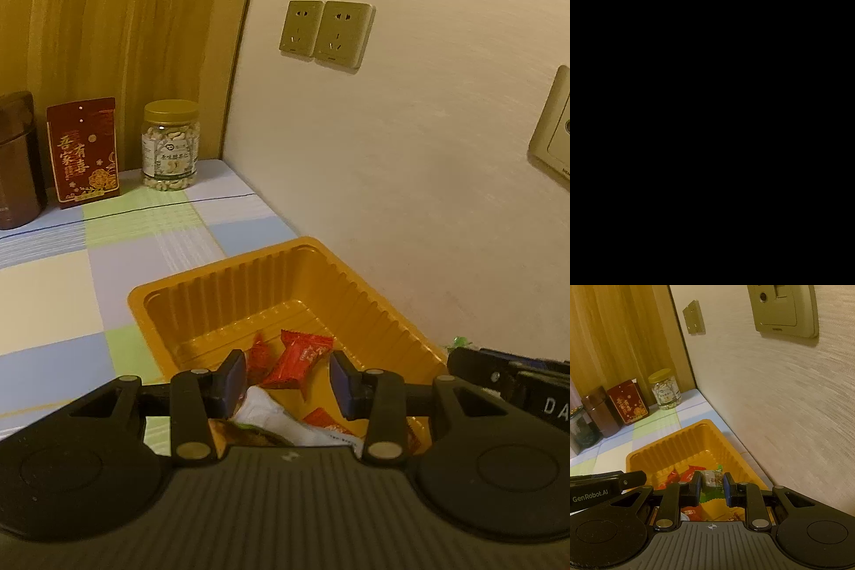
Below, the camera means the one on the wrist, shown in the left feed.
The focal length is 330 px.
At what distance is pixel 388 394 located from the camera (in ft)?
0.285

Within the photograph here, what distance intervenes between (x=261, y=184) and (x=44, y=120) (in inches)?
15.61

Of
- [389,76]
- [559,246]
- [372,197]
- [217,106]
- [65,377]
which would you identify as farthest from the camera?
[217,106]

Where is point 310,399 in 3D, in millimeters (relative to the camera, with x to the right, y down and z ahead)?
(24, 106, 293)

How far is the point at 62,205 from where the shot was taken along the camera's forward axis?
42.2 centimetres

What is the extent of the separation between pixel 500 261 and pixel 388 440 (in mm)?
252

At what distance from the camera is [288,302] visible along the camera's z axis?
1.240 feet

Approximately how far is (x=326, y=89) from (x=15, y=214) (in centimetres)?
48.3

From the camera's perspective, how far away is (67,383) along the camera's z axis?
0.247 m

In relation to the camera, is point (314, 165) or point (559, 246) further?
point (314, 165)

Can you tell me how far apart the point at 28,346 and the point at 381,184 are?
0.418m

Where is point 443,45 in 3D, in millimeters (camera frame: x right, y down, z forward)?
(148, -223, 218)

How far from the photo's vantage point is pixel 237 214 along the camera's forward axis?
49.6cm

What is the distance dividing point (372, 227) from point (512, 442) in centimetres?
33.4

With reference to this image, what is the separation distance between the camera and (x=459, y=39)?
0.203 meters

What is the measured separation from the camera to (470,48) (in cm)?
19.9

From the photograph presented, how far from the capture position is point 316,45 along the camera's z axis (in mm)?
341

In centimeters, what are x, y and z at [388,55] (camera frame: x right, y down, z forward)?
(10.9, -24.2, 27.2)

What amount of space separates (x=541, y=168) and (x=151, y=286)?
340 millimetres

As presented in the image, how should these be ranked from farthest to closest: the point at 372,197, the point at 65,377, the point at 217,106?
the point at 217,106 > the point at 372,197 > the point at 65,377

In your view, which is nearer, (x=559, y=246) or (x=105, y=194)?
(x=559, y=246)

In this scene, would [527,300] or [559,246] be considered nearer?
[559,246]

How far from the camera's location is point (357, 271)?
0.405 m
